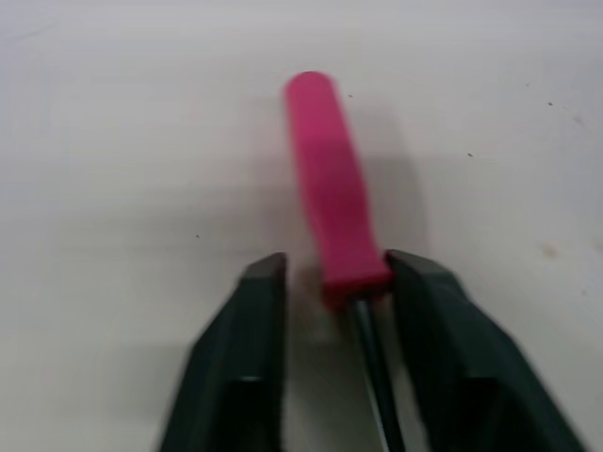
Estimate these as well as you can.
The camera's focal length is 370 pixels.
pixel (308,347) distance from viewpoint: 0.094 m
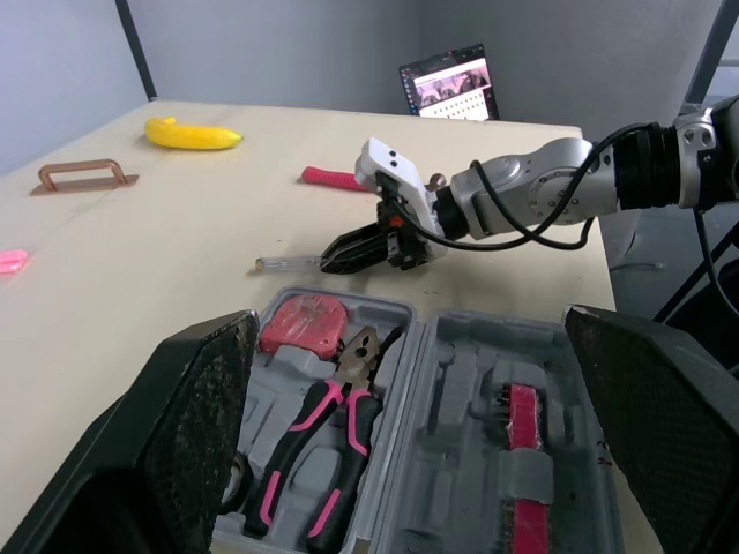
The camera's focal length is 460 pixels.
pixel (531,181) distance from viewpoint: 0.327 m
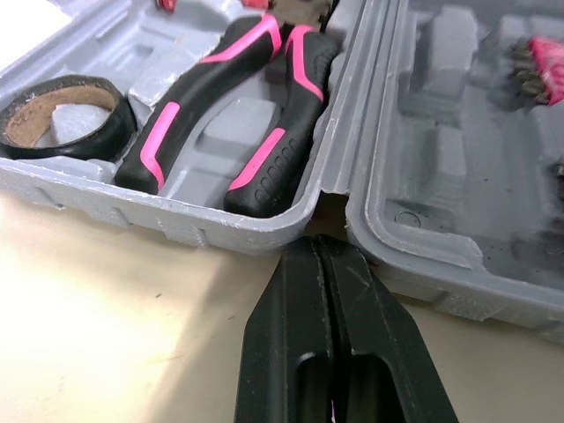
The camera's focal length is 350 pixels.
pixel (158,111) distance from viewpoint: 0.107 m
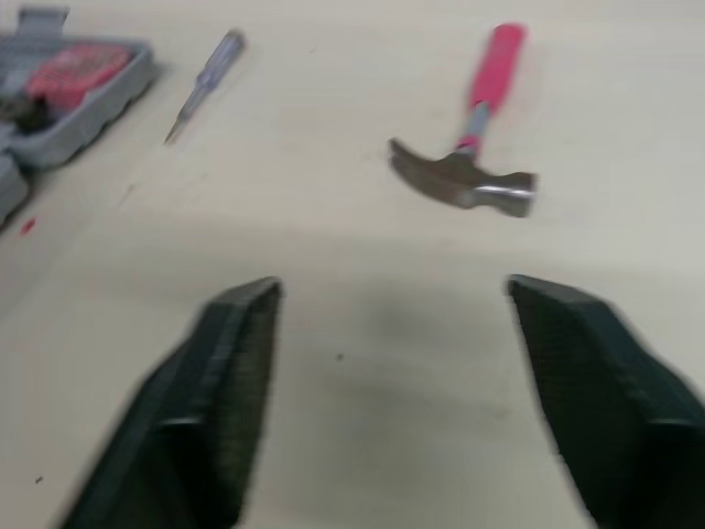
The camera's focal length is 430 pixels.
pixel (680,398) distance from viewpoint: 0.061 m
